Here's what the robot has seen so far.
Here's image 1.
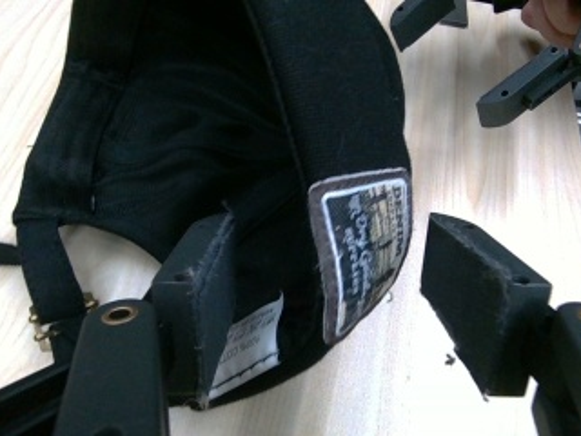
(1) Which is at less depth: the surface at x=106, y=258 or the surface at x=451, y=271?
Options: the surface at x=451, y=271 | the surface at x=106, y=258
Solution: the surface at x=451, y=271
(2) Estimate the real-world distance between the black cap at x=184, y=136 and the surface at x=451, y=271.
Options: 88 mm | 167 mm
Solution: 167 mm
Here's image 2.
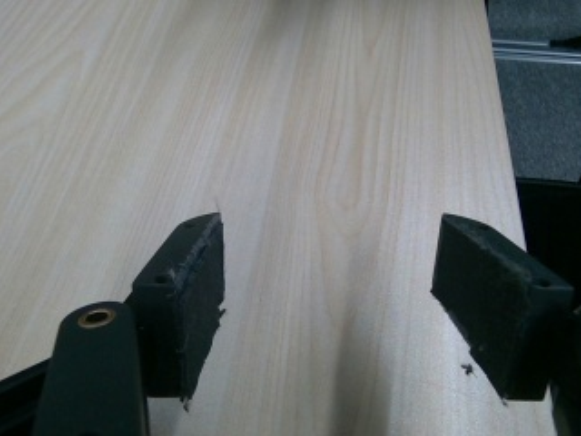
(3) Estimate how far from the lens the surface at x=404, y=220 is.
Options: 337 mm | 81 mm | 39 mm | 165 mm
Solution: 165 mm
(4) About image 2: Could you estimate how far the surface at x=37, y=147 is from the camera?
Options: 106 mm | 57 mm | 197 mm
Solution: 197 mm
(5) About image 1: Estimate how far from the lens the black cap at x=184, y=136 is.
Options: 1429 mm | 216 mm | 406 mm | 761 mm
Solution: 216 mm
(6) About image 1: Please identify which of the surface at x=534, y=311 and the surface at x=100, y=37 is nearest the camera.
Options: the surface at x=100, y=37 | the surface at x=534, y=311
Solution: the surface at x=534, y=311
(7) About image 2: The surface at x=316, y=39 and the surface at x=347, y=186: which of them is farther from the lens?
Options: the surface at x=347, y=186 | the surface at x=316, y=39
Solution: the surface at x=316, y=39
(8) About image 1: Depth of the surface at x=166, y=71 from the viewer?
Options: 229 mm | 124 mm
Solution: 229 mm
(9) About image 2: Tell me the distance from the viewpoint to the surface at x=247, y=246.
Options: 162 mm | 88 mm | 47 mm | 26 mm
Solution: 162 mm
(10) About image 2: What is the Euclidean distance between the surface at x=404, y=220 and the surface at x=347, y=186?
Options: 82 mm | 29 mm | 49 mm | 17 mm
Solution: 29 mm
